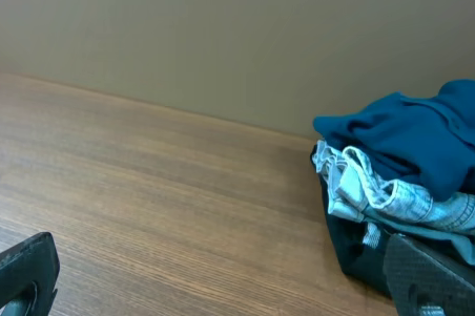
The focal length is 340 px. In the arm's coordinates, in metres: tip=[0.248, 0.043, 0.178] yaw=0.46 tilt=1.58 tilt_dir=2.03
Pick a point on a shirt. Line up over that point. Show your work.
Shirt: at (452, 138)
Going straight down, the gripper lands: below the image
Gap right in the image: about 0.227 m
Gap up in the image: about 0.231 m
Image right, in the arm's axes = (cos(yaw), sin(yaw)) = (cos(0.46), sin(0.46)) = (0.896, 0.444)
Image up, in the arm's axes = (-sin(yaw), cos(yaw)) = (-0.444, 0.896)
Move = gap right * image right + gap up * image up = 0.227 * (0.896, 0.444) + 0.231 * (-0.444, 0.896) = (0.101, 0.308) m
Goal = tip + move = (0.248, 0.043) + (0.101, 0.308) = (0.349, 0.351) m
Length of the move = sqrt(0.101^2 + 0.308^2) = 0.324 m
Already lined up (within 0.02 m)? 0.324 >= 0.02, so no
